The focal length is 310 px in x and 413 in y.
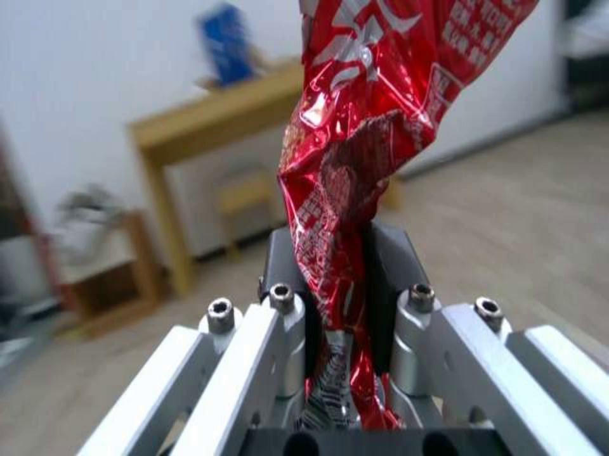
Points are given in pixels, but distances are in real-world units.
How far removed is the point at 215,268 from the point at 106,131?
959 millimetres

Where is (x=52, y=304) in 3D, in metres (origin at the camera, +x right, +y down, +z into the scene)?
(-1.722, 0.394, 2.081)

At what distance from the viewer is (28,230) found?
2014 millimetres

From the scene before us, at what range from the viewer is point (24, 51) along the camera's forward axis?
184.0 cm

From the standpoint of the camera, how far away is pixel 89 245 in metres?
1.556

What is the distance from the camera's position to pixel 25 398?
1.479 m

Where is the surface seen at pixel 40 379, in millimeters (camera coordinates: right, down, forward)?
(-1376, 589, 1590)

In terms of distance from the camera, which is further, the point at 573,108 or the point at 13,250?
the point at 573,108

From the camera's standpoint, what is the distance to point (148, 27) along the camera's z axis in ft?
6.214

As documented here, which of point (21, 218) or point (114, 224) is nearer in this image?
point (114, 224)

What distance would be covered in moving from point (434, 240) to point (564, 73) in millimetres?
1706

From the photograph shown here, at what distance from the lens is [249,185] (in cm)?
190.9

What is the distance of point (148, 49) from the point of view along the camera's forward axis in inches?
75.51

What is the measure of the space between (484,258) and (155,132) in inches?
64.08

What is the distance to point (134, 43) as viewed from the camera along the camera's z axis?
1.902 meters

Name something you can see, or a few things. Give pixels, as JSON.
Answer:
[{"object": "shiny red wrapper", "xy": [355, 159]}]

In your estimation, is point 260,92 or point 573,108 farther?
point 573,108

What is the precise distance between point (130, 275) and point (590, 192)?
7.766 feet
